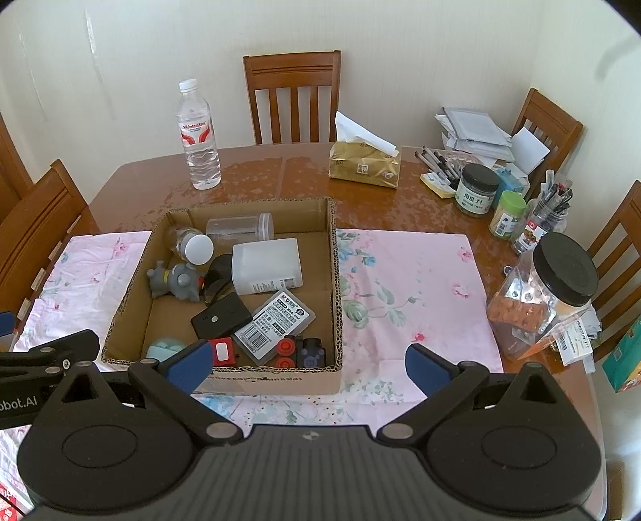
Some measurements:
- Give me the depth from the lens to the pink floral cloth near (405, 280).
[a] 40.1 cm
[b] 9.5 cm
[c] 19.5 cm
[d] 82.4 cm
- [a]
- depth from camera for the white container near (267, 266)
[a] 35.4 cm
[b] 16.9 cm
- [a]
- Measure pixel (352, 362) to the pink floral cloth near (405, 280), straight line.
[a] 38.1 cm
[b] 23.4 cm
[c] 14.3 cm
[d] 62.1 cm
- [c]
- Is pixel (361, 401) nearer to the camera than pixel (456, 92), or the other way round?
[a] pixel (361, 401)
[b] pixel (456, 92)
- [a]
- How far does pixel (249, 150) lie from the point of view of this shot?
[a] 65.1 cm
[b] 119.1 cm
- [a]
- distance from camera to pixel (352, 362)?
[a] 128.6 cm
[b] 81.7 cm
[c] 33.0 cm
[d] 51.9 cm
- [c]
